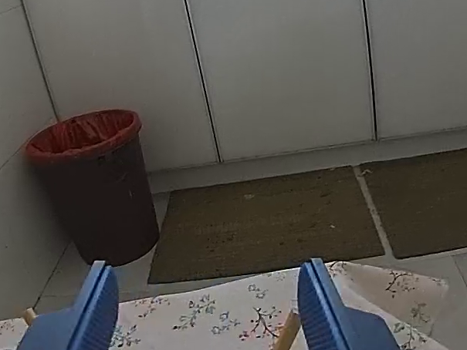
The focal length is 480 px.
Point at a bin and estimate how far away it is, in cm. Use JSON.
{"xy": [86, 159], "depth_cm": 92.2}
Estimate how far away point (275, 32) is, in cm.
106.0
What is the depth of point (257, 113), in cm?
115.9
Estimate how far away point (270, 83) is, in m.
1.120
